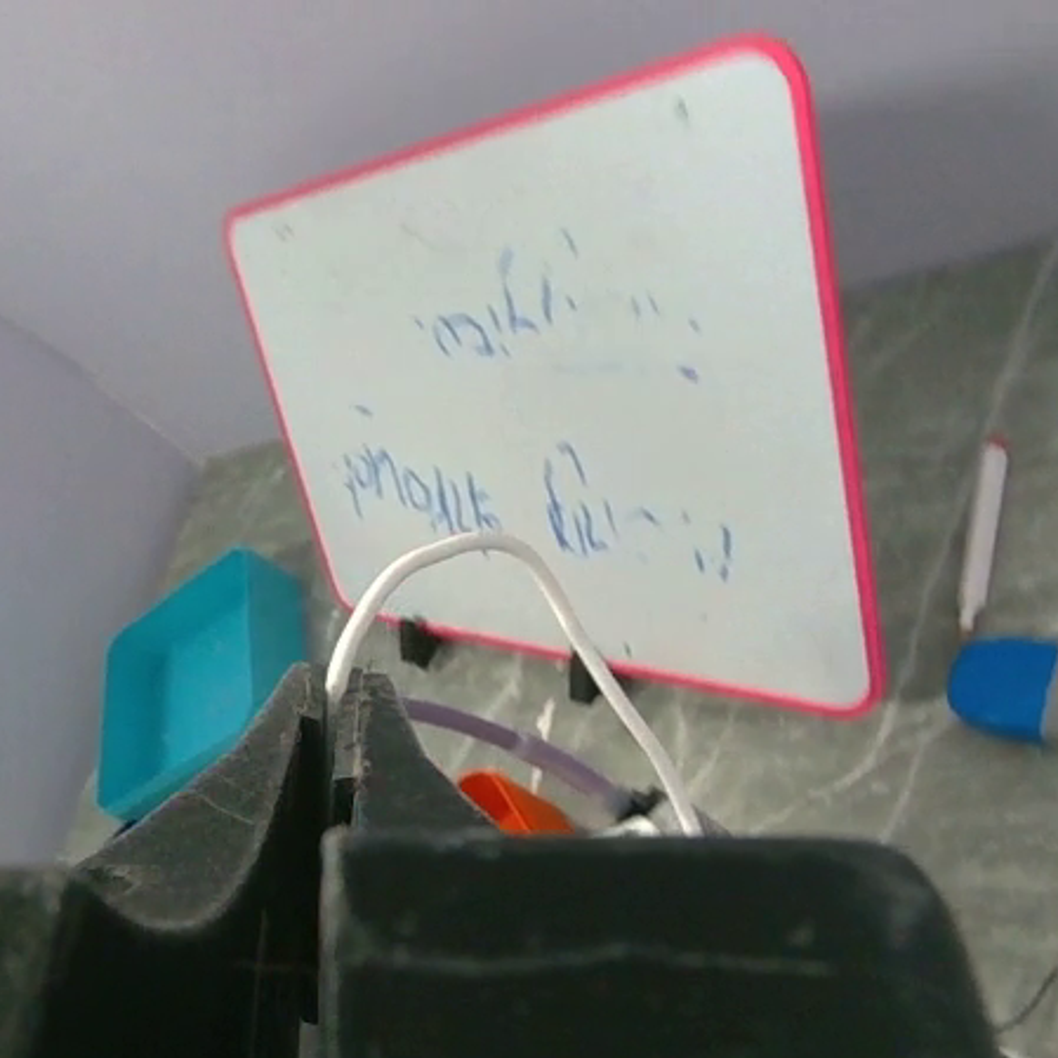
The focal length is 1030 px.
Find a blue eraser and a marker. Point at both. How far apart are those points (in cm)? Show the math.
Blue eraser: pixel (1016, 672), depth: about 45.1 cm
Marker: pixel (988, 496), depth: about 50.9 cm
Difference in the image plane: about 8.5 cm
Depth difference = 50.9 - 45.1 = 5.8 cm
Straight-line distance = sqrt(difference in the image plane^2 + depth difference^2) = sqrt(8.5^2 + 5.8^2) = 10.3 cm
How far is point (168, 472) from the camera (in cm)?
108.5
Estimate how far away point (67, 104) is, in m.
0.697
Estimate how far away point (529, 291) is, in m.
0.513
